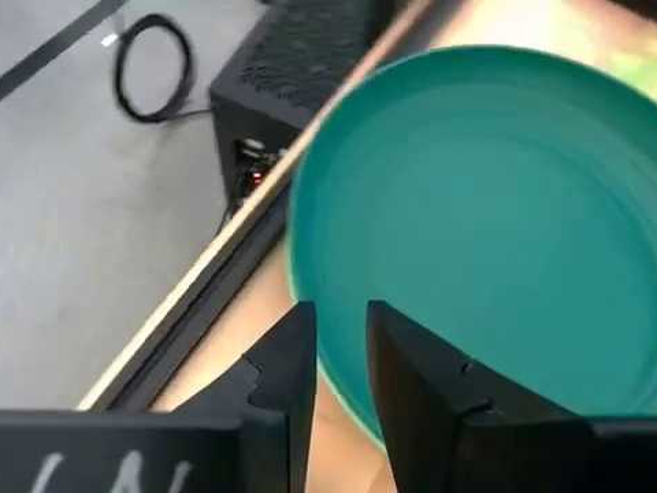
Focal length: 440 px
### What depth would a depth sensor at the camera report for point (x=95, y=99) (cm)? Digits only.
129.6

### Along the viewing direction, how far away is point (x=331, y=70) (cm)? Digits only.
62.3

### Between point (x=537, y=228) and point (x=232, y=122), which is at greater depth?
point (x=232, y=122)

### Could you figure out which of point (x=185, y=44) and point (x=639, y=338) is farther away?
point (x=185, y=44)

